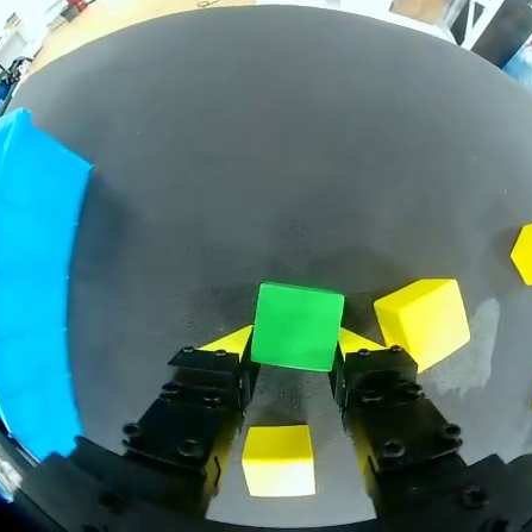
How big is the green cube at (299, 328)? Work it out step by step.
Physical size ~ 3.2 cm
Edges: (253, 321), (338, 334)
Size in the image = sqrt((338 - 253)**2 + (334 - 321)**2) = 86 px
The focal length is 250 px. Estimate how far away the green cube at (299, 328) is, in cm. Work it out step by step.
Distance from the camera = focal length * physical size / size in the image = 250 * 3.2 / 86 = 9.3 cm
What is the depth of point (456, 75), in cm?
13.4
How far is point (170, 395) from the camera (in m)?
0.064
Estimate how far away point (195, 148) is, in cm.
11.8
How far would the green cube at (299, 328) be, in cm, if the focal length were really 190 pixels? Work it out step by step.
Distance from the camera = focal length * physical size / size in the image = 190 * 3.2 / 86 = 7.1 cm
